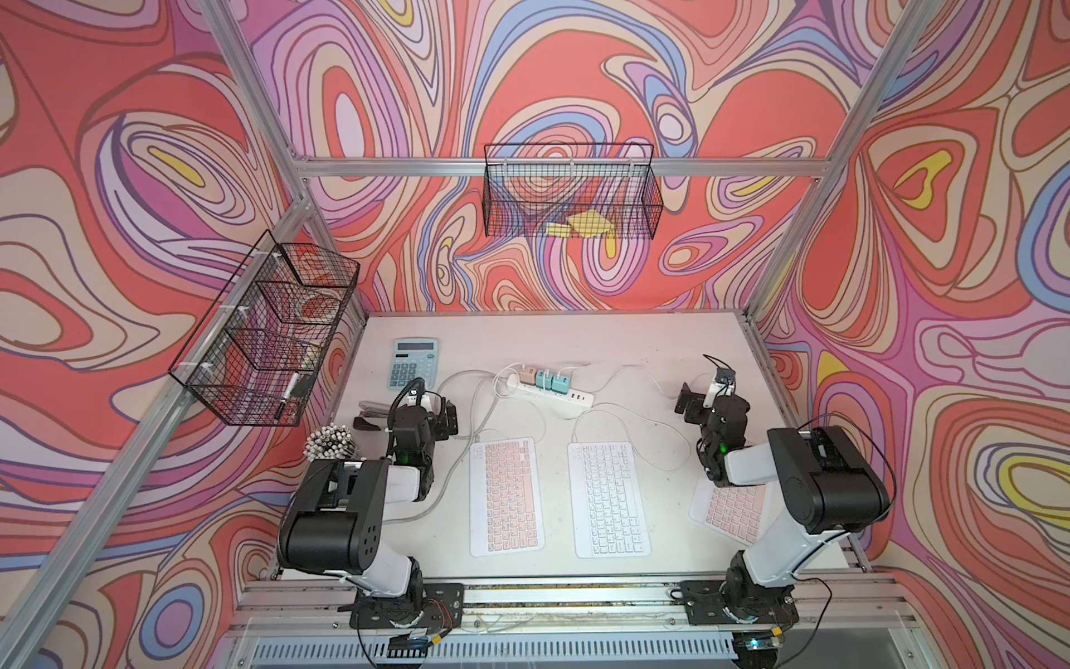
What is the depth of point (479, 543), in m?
0.822
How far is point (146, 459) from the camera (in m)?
0.560
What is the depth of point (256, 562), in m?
0.804
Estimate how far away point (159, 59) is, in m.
0.606
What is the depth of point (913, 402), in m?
0.727
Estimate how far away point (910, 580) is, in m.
0.741
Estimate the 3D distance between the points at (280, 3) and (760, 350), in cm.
134.1
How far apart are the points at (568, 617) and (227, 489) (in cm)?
66.1
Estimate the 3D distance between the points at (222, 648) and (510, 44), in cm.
120.4
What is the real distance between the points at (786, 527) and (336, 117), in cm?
109.2
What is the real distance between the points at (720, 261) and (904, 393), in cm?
54.3
